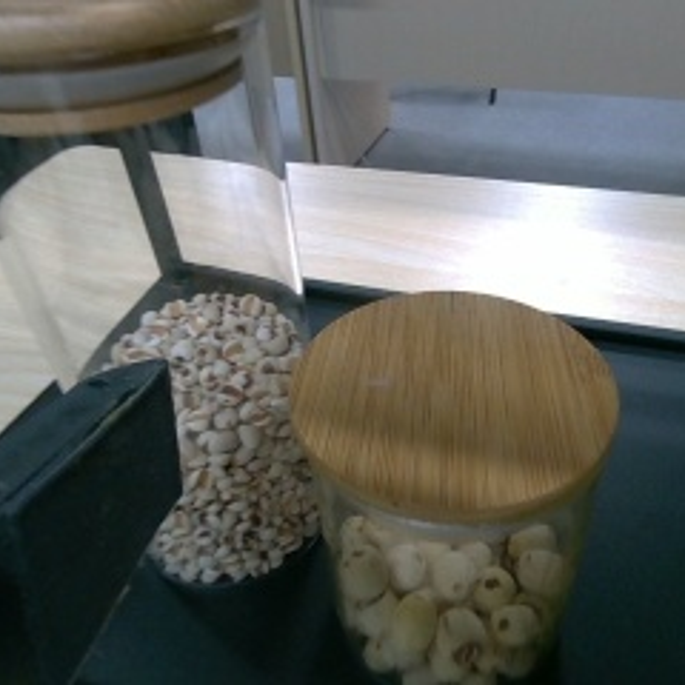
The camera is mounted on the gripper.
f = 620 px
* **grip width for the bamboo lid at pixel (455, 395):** 0.074 m
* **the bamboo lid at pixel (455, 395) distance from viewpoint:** 0.146 m
